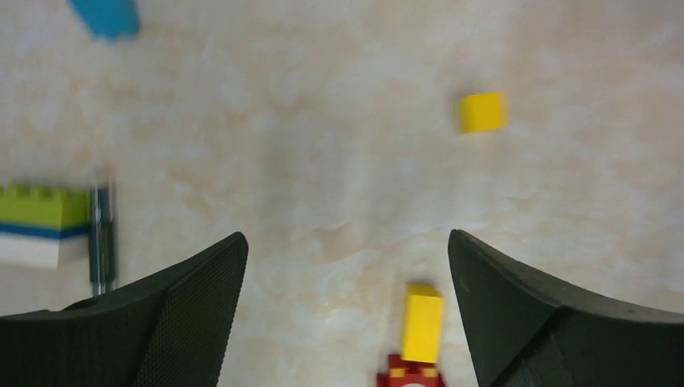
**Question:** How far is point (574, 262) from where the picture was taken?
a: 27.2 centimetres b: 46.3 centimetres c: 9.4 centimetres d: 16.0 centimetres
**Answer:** a

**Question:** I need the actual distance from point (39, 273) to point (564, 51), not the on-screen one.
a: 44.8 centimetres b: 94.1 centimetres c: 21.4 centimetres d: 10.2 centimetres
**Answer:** a

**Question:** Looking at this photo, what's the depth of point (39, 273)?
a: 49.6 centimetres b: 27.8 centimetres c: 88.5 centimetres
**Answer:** b

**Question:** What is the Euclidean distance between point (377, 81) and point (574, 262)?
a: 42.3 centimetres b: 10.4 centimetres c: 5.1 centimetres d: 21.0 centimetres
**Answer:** d

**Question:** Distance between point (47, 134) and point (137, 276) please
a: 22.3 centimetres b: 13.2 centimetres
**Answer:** b

